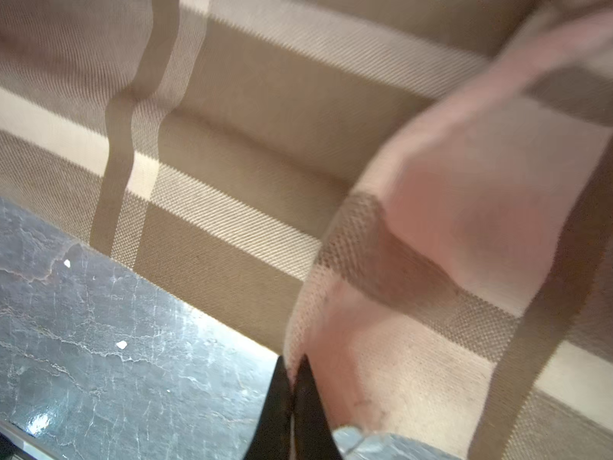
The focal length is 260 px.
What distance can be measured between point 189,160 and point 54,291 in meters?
0.169

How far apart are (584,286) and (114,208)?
1.040 feet

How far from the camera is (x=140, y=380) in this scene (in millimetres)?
207

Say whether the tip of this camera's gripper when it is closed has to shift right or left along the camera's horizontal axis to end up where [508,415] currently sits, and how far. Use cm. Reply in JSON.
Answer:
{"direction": "right", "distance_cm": 13.1}

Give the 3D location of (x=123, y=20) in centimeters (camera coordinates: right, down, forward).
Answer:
(-13.5, -14.4, 17.9)

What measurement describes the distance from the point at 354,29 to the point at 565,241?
177 millimetres

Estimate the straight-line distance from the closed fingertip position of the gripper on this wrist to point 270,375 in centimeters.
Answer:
12.0

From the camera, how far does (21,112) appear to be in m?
0.185

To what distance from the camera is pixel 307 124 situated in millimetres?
173

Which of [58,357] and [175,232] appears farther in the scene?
[58,357]

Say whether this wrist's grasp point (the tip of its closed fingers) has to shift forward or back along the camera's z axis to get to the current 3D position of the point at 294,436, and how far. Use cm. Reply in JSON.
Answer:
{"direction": "back", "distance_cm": 2.3}

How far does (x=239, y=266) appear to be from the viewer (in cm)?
18.6

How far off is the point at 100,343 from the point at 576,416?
0.339 metres

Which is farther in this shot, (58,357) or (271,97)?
(58,357)

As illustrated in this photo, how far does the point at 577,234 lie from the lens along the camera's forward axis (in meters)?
0.164

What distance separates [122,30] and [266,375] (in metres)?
0.265

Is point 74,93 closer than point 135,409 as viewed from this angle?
Yes

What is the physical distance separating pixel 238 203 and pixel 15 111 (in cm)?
19.4

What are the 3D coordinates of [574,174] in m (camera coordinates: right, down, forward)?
(0.154, -0.030, 0.160)

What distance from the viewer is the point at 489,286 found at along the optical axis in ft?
0.558

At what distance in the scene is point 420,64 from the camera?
16.9cm

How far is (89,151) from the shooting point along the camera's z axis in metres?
0.184

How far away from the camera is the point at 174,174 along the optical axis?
179 mm

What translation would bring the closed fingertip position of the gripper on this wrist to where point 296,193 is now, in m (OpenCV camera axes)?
(-0.001, -0.073, 0.079)

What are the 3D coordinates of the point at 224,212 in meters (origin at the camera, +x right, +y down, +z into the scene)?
(-0.059, -0.012, 0.180)
